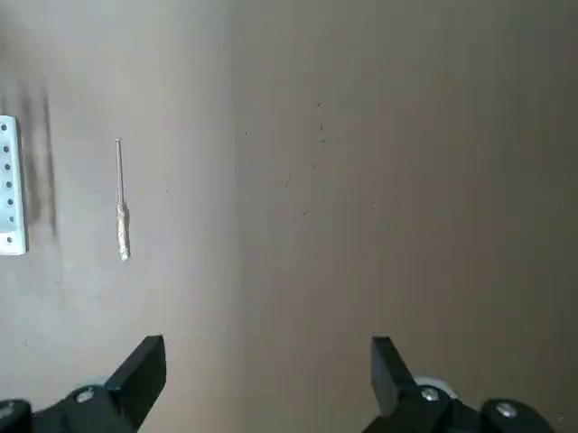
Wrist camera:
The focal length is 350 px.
Tell me if the surface at (x=530, y=190) is nearer to the camera than 100 cm.
=> yes
From this vantage point, how far off is the rack at (x=11, y=186) in centimetres? A rough figure will do. Just the number.
=> 55
How much distance separates the camera from the brush at (x=121, y=199) in centimetres? A rough figure will do. Just the number.
=> 56
does the surface at (x=32, y=239) sit further than 26 cm away from the lens
=> yes
Based on this photo, what's the distance between the surface at (x=477, y=338) and the brush at (x=121, y=199) in centimetres? A rough figure will do. Just the number.
=> 64
Estimate the camera's range to the surface at (x=423, y=409). Measure in centimetres. A rough figure will do. Just the number.
=> 9
How far into the scene is the surface at (x=76, y=76), counting from the camera in centimetres? A rough figure will do. Just the number.
=> 54
